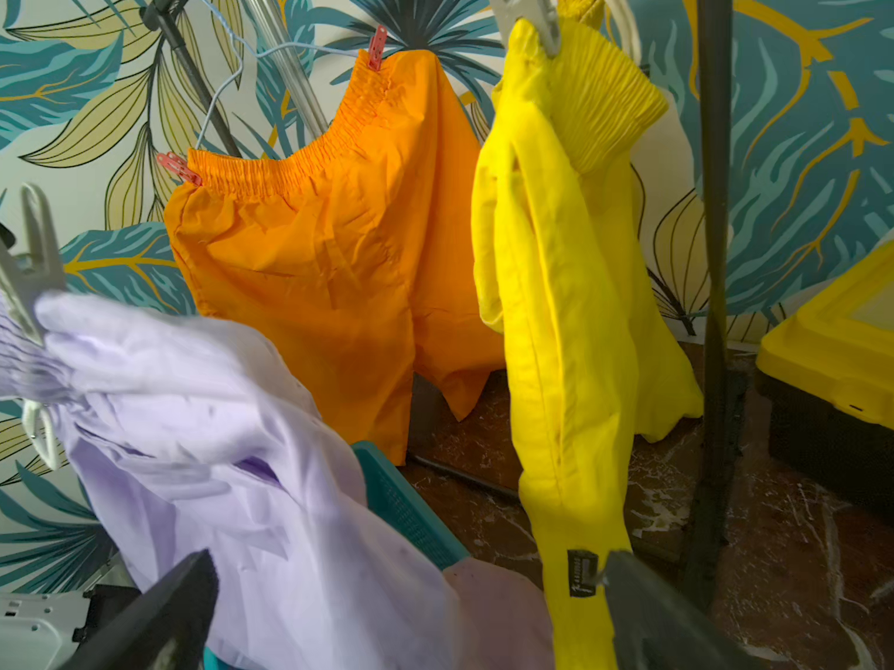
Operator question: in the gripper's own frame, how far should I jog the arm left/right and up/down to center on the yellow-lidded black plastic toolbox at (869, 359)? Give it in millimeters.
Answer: Right 345 mm, down 52 mm.
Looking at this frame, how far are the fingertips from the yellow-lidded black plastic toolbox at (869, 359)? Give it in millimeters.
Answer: 402 mm.
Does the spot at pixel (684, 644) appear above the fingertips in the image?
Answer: No.
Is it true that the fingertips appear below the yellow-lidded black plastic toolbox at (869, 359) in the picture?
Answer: Yes.
